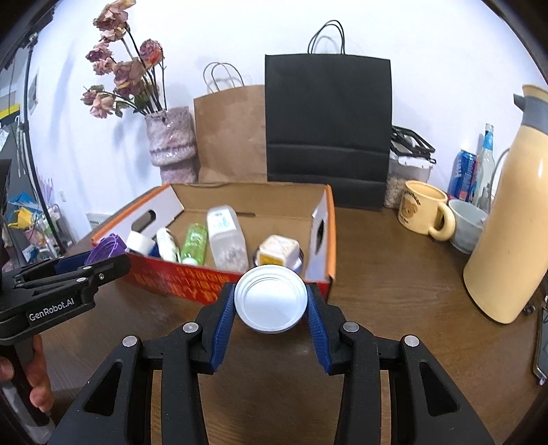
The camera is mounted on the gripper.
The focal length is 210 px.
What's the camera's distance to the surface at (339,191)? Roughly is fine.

About 16 inches from the camera.

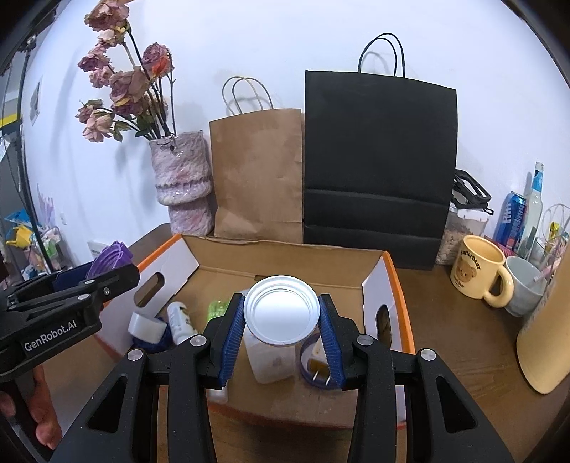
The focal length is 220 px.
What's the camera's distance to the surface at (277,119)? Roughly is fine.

About 14 inches from the camera.

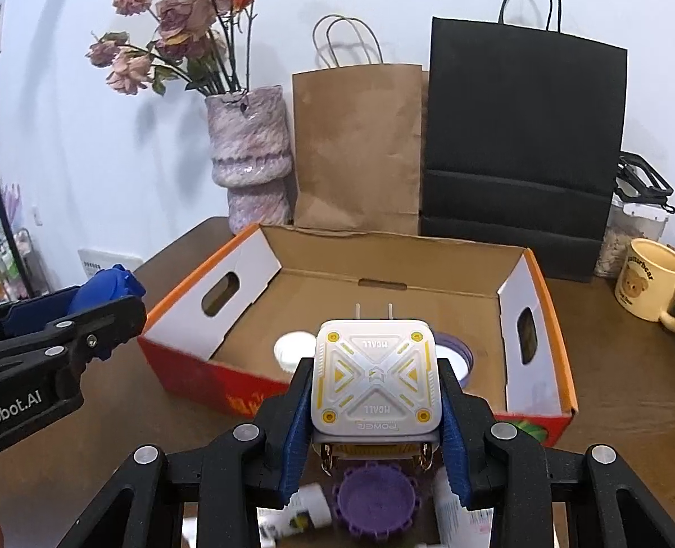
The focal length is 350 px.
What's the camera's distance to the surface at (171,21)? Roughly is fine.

About 12 inches from the camera.

